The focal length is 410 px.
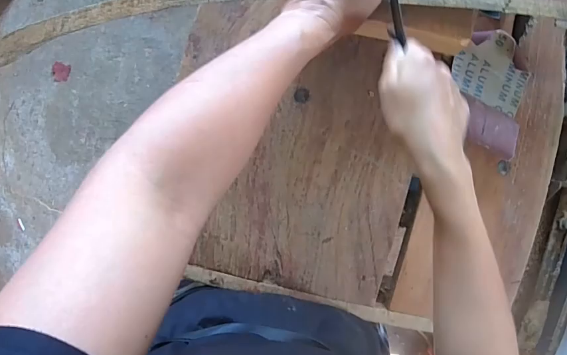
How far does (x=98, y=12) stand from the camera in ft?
1.185

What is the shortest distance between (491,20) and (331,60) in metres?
0.217

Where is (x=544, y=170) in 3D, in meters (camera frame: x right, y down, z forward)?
(0.330, -0.021, 0.445)

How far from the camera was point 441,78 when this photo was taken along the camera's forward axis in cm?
32.2

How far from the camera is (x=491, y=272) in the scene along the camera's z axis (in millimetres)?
286

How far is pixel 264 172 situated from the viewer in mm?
439

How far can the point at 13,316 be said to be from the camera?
117 mm

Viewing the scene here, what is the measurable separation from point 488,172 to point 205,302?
35.6 cm

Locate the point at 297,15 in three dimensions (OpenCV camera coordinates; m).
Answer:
(0.010, -0.139, 0.330)

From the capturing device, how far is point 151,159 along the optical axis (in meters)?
0.195

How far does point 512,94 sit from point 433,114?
213mm

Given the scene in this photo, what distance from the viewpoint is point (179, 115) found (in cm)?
21.6

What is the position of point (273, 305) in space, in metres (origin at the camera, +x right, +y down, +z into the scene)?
(-0.011, 0.126, 0.392)

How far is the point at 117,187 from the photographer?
0.177 m

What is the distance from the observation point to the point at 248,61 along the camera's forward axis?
269 millimetres

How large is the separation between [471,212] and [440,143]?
0.058 m
